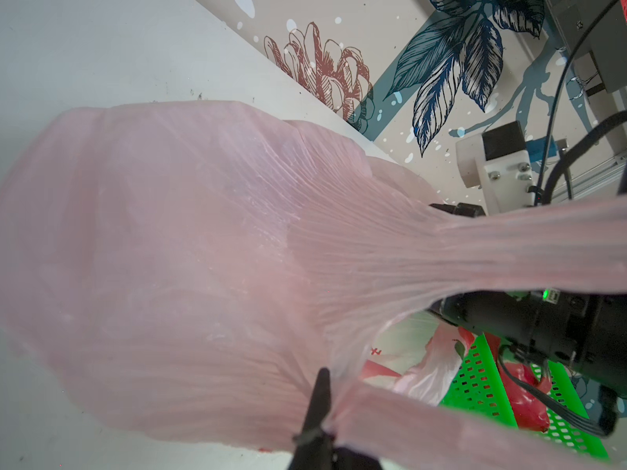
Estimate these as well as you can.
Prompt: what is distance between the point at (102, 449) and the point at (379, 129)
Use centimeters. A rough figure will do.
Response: ~64 centimeters

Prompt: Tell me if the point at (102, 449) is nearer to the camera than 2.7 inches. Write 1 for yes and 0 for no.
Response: 0

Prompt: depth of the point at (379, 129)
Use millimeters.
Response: ~621 millimeters

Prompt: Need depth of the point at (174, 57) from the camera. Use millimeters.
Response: ~343 millimeters

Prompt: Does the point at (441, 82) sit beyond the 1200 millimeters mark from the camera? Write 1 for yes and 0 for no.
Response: 0

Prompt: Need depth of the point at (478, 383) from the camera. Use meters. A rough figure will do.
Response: ~0.27 meters

